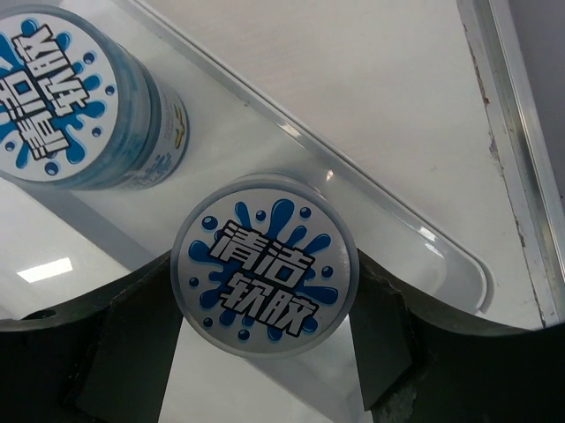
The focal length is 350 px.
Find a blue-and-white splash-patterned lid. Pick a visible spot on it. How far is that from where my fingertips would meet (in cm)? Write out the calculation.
Where the fingertips would meet: pixel (268, 255), depth ≈ 14.9 cm
Blue-and-white splash-patterned lid: pixel (266, 260), depth ≈ 11.0 cm
Forward = object depth − fingertip depth = 11.0 − 14.9 = -3.9 cm
Right of the fingertips ≈ 0.1 cm
Down from the fingertips ≈ -0.3 cm
Distance = √(forward² + right² + down²) = √((-3.9)² + 0.1² + (-0.3)²) = 3.9 cm
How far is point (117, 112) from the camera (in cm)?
12.1
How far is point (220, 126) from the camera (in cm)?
18.9
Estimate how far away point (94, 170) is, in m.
0.125
